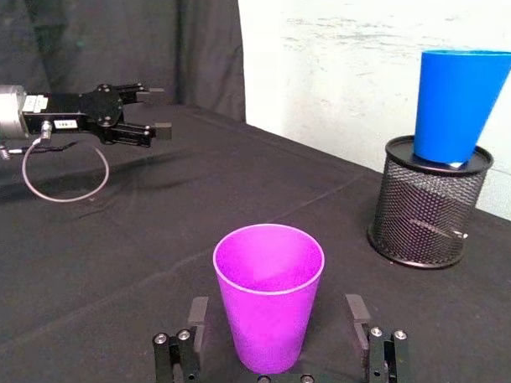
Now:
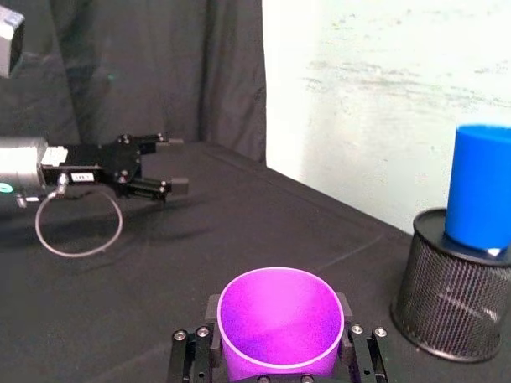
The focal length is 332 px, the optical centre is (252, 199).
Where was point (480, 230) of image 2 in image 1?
[444, 146]
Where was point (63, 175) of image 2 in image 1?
[46, 122]
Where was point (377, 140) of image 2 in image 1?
[353, 95]
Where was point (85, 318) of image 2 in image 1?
[81, 256]
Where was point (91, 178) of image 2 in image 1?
[75, 126]
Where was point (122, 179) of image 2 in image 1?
[105, 124]
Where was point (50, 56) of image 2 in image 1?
[16, 13]
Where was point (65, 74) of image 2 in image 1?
[33, 33]
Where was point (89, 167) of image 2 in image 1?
[71, 113]
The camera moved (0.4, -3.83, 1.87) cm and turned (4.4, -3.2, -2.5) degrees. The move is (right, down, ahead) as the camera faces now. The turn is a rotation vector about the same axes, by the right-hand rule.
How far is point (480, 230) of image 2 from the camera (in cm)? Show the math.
Match in image 1: (444, 146)
Lens distortion: small
Corrected for the turn = (444, 146) rotated by (-4.4, 3.2, 2.5) degrees = (469, 180)
Disparity in y = 180 - 230 = -50 px
Pixels from centre = 180 - 199 = -19 px
Depth = (focal length * move down - pixels from centre * move ahead) / disparity = (332 * (-3.83) - (-19) * 1.87) / (-50) = (-1271.56 - (-35.53)) / (-50) = -1236.03 / (-50) = 24.7 cm
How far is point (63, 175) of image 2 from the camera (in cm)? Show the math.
Match in image 1: (46, 122)
Lens distortion: small
Corrected for the turn = (46, 122) rotated by (-4.4, 3.2, 2.5) degrees = (77, 142)
Disparity in y = 142 - 175 = -33 px
Pixels from centre = 142 - 199 = -57 px
Depth = (focal length * move down - pixels from centre * move ahead) / disparity = (332 * (-3.83) - (-57) * 1.87) / (-33) = (-1271.56 - (-106.59)) / (-33) = -1164.97 / (-33) = 35.3 cm
